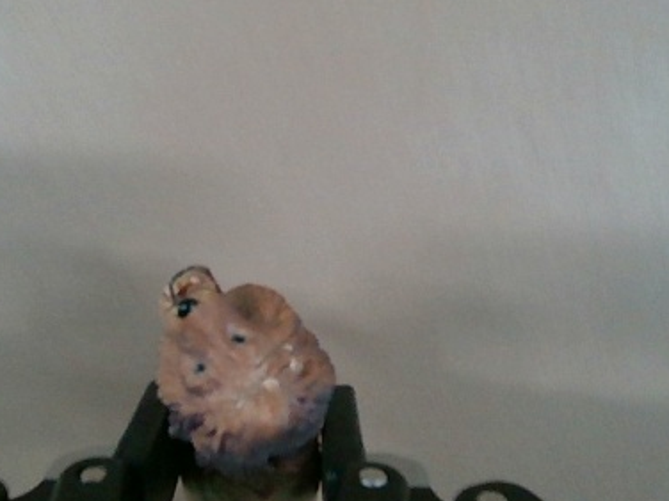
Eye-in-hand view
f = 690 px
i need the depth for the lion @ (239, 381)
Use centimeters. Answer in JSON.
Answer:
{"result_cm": 12.1}
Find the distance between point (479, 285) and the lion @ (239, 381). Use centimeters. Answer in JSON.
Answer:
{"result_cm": 12.2}
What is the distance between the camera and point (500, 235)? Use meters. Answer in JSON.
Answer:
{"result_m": 0.223}
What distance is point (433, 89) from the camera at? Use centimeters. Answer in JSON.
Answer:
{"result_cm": 21.7}
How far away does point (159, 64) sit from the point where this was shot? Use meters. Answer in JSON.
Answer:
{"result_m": 0.213}
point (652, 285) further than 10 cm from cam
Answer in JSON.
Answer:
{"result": true}
